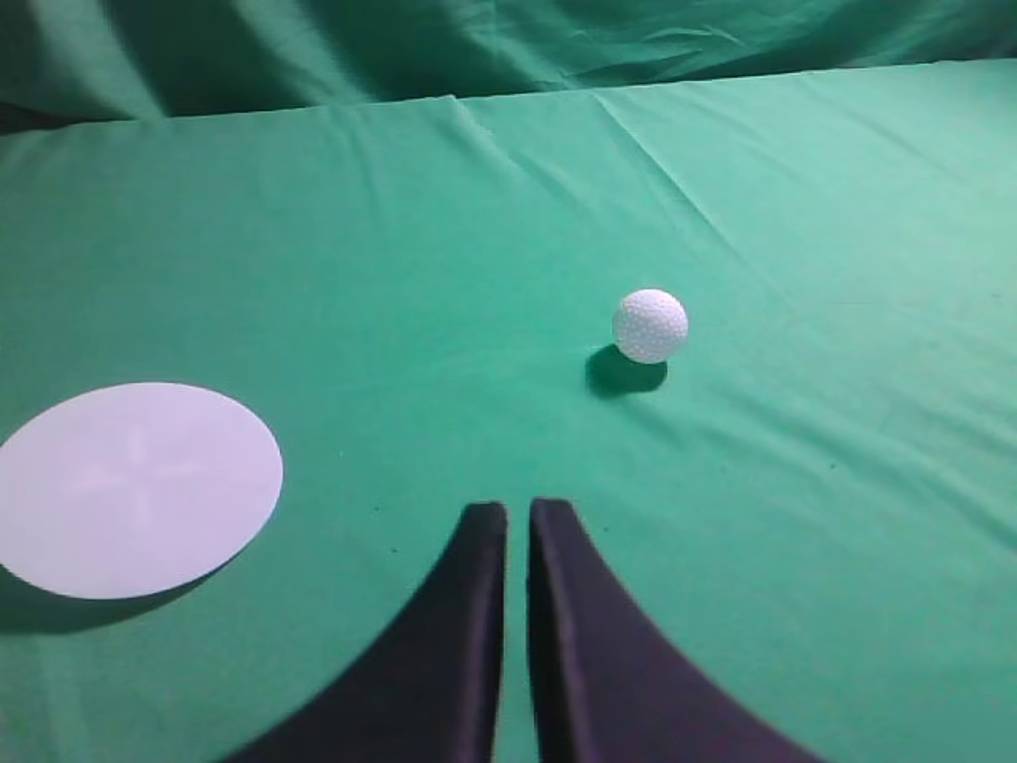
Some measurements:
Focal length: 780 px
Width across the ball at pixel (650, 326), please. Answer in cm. 3.9 centimeters.
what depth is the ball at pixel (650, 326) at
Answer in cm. 39.3 centimeters.
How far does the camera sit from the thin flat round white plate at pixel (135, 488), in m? 0.336 meters.
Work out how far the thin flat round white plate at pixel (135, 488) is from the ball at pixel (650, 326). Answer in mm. 248 millimeters.
